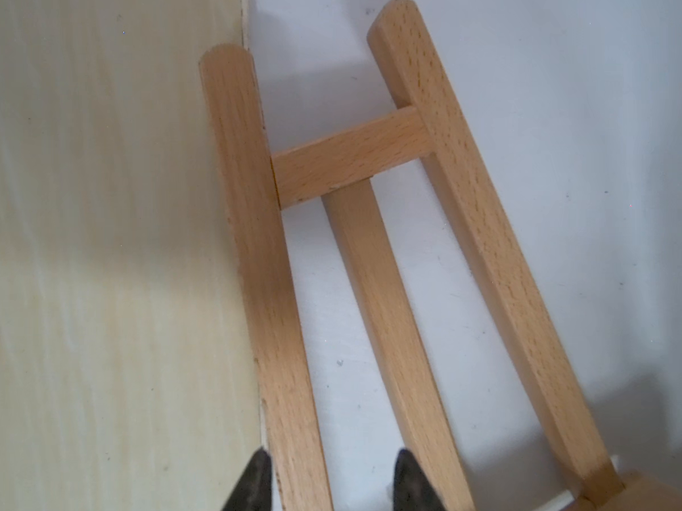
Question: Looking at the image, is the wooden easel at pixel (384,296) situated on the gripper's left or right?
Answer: right

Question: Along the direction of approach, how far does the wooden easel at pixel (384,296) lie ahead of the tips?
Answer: 7.6cm

